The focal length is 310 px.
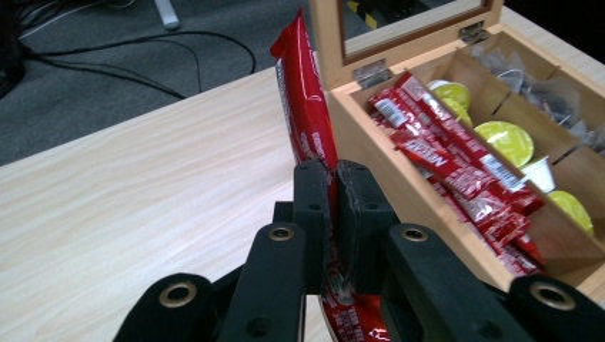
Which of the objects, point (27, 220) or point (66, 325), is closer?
point (66, 325)

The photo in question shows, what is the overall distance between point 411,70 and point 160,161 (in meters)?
0.269

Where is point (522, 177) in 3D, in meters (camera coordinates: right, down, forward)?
(0.167, 0.005, 0.233)

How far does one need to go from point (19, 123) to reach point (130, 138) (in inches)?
47.38

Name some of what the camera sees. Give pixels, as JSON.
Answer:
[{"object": "red packet", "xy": [307, 107]}]

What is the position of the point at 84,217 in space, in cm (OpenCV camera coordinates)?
(-20.2, 4.3, 28.5)

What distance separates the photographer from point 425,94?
276 mm

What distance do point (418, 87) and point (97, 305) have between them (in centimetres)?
32.8

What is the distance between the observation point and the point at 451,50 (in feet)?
1.038

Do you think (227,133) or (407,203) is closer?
(407,203)

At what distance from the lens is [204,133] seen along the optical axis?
1.123 feet

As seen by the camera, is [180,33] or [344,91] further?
[180,33]

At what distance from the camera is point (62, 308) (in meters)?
0.244

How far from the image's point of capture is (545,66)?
1.023 ft

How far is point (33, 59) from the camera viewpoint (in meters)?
1.346

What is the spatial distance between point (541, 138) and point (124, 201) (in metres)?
0.391

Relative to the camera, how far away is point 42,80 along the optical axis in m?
1.275

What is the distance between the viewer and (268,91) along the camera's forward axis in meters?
0.379
